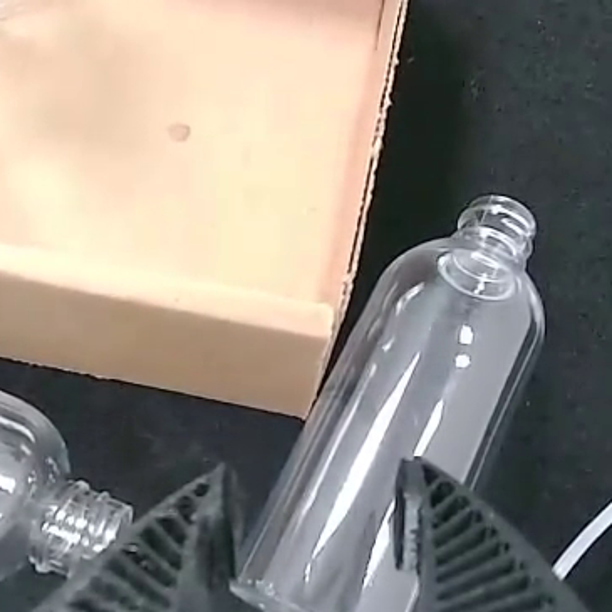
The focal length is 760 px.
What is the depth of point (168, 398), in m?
0.191
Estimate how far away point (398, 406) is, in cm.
15.9
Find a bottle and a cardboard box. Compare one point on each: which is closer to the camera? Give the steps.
Bottle: at (426, 381), depth ~ 16.0 cm
Cardboard box: at (143, 210), depth ~ 20.7 cm
Compare the depths: 16.0 < 20.7
Closer to the camera: bottle
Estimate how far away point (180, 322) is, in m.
0.150
